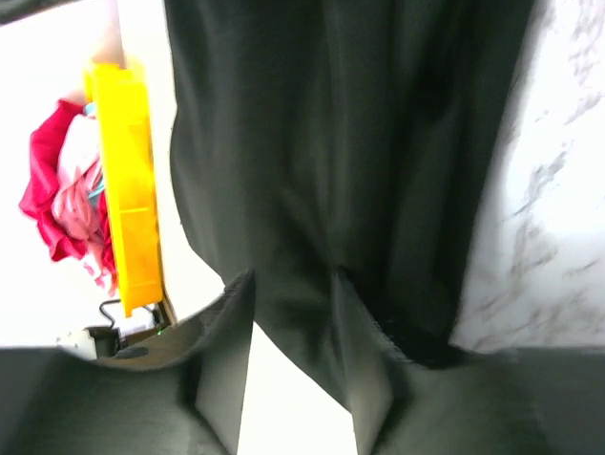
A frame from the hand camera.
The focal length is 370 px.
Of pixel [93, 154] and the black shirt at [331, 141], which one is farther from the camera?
Pixel [93, 154], by depth.
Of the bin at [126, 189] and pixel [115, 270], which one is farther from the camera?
Pixel [115, 270], by depth.
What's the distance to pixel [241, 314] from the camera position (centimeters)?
Close to 11.0 centimeters.
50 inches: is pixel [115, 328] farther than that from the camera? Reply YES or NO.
NO
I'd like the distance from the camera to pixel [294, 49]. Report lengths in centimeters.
I'd say 14.1 centimeters.
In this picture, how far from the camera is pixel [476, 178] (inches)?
That's 3.9 inches.
